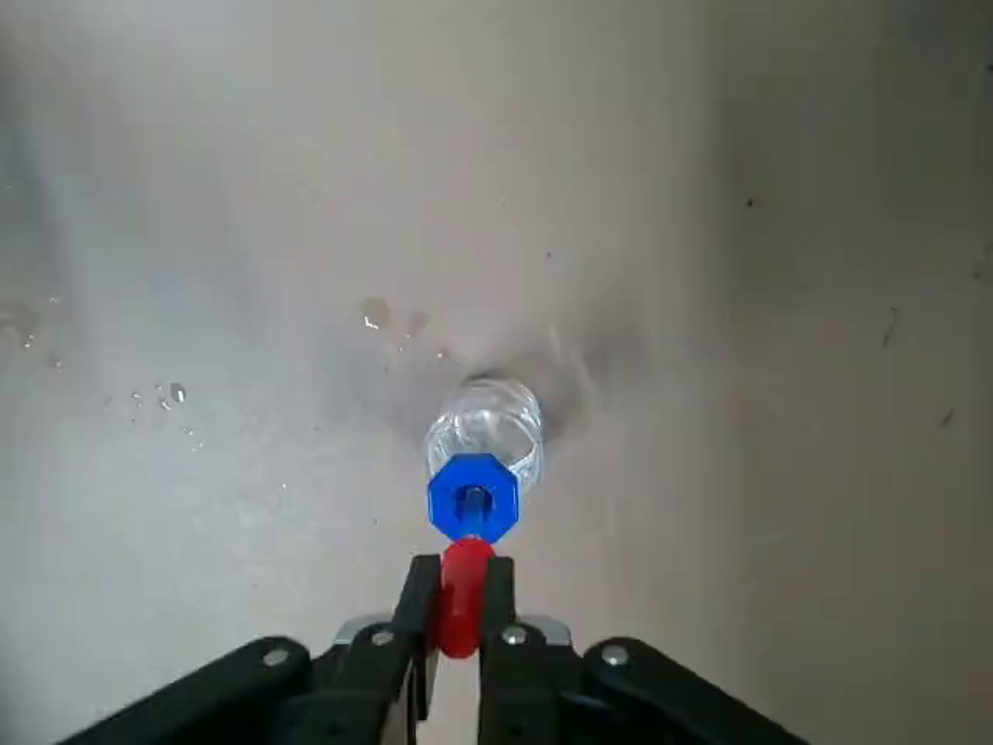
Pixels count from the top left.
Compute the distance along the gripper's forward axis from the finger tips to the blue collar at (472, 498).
7.4 centimeters from the fingertips.
